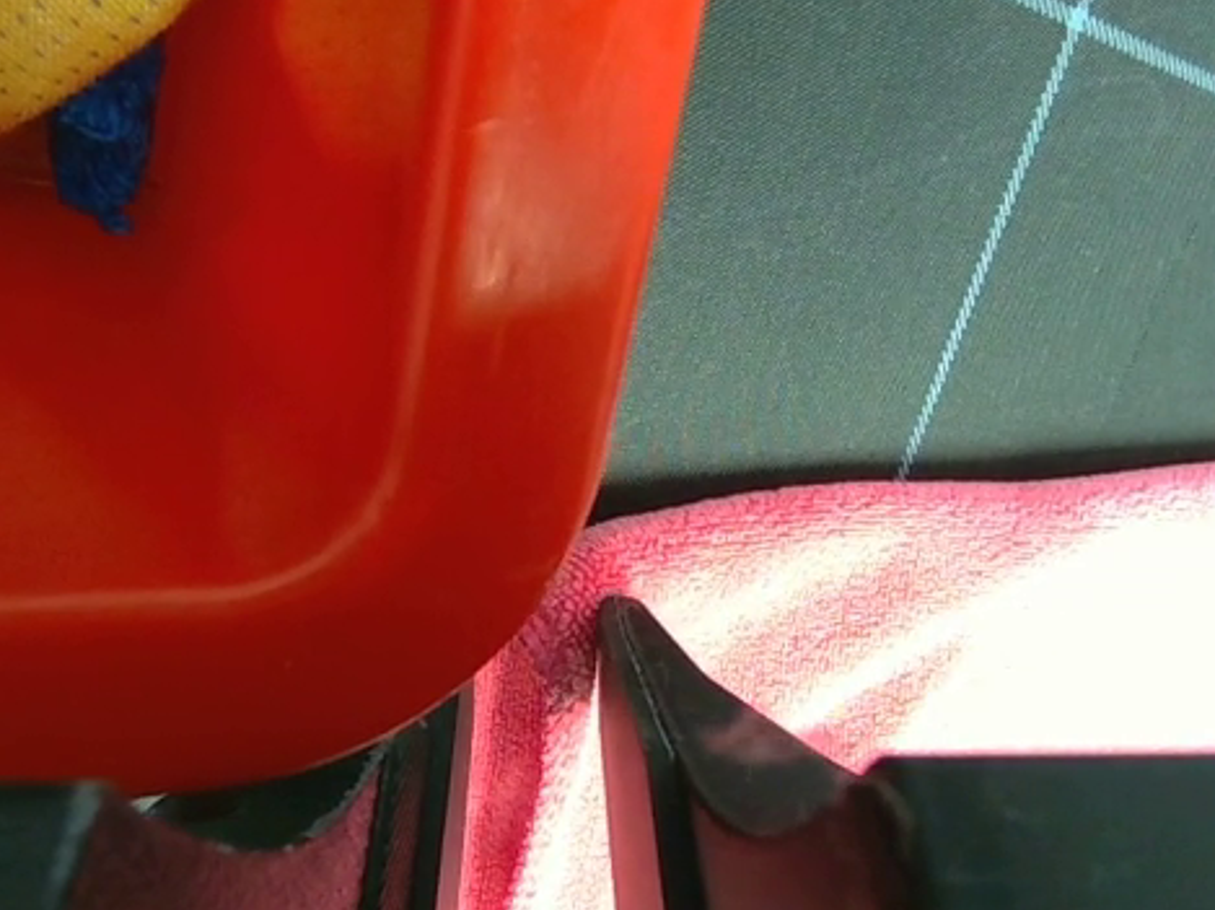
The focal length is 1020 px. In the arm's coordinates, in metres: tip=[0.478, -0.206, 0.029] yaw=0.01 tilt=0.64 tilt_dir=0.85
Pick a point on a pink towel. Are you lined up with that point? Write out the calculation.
Pink towel: pixel (1180, 607)
Going straight down, the gripper lands at: (523, 604)
Error right in the image ~ 0.172 m
Error up in the image ~ -0.044 m
Image right, in the arm's axes = (cos(yaw), sin(yaw)) = (cos(0.01), sin(0.01)) = (1.000, 0.010)
Image up, in the arm's axes = (-sin(yaw), cos(yaw)) = (-0.010, 1.000)
Move = error right * image right + error up * image up = 0.172 * (1.000, 0.010) + (-0.044) * (-0.010, 1.000) = (0.172, -0.042) m
Goal = tip + move = (0.478, -0.206) + (0.172, -0.042) = (0.650, -0.248) m
Length of the move = sqrt(0.172**2 + (-0.042)**2) = 0.177 m
Lined up (within 0.02 m)? 0.177 >= 0.02, so no
